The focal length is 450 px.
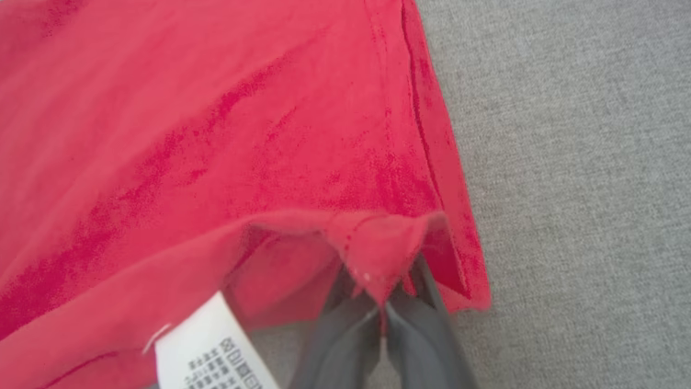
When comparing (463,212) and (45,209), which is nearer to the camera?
(463,212)

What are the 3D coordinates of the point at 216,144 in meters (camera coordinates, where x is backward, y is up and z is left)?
(-0.218, 0.023, 0.059)

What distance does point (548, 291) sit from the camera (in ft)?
0.475

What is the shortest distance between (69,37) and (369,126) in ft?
0.720

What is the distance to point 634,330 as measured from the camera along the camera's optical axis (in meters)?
0.131

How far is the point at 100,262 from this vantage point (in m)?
0.216

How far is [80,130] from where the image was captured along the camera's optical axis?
10.05 inches

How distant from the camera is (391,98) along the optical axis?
7.55 inches

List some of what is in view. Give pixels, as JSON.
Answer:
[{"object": "white care label", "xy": [215, 376]}]

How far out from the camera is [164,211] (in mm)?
214

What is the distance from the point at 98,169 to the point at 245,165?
80mm

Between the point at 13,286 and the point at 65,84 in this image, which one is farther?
the point at 65,84

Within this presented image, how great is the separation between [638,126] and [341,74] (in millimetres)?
127

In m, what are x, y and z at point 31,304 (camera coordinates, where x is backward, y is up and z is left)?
(-0.216, -0.051, 0.143)

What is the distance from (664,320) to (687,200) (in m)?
0.043

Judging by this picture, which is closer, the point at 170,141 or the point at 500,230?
the point at 500,230

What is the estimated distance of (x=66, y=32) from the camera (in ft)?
0.995

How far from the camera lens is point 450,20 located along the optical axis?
203 millimetres
